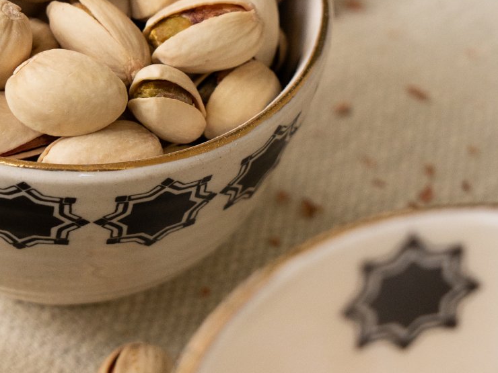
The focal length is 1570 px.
Q: the depth at the pistachio at (104, 146)? Measure in inches.
A: approximately 10.4 inches
Q: To pick up the cracked pistachio shell at (65, 94), how wide is it across? Measure in inches.
A: approximately 0.6 inches
Q: Between the pistachio at (104, 146) and the cracked pistachio shell at (65, 94), what's the distance? Measure in inches.
A: approximately 0.4 inches
Q: Need depth of the cracked pistachio shell at (65, 94) from the camera. Measure in inches.
A: approximately 10.3 inches
Q: Camera-to-bowl filled with pistachios range? Measure in inches.
A: approximately 10.6 inches
